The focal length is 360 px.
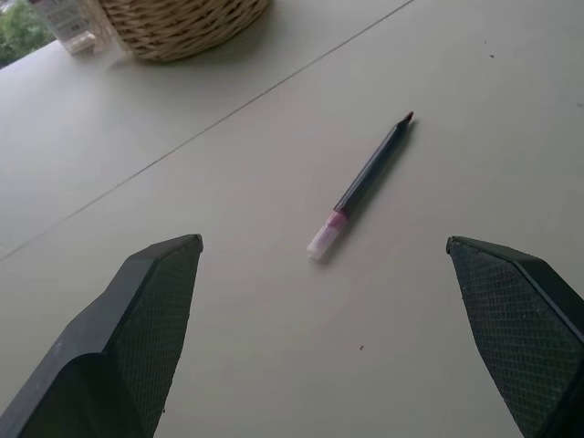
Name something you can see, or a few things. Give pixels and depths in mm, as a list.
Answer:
- marker (360, 187): 237 mm

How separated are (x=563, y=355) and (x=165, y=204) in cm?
26.1

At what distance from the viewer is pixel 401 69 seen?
0.305 metres

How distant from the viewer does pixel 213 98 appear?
341 millimetres

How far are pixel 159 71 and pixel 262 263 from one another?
28.2 cm

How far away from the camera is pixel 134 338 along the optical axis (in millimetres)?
62

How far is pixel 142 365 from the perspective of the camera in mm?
65

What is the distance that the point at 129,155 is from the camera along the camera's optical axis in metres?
0.322

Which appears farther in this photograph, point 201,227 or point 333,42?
point 333,42

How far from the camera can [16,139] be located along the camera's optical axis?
0.385 meters

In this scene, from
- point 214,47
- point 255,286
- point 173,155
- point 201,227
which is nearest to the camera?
point 255,286

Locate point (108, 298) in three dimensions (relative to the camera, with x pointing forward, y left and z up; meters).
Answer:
(0.064, 0.033, -0.014)

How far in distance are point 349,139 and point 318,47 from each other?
13.4 cm

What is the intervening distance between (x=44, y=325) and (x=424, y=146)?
0.945 ft

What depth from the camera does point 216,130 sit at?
0.313 metres

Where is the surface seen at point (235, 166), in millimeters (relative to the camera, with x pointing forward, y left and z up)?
(283, 44, 42)

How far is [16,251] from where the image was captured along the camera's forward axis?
0.936ft

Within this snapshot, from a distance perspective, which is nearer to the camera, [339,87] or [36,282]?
[36,282]
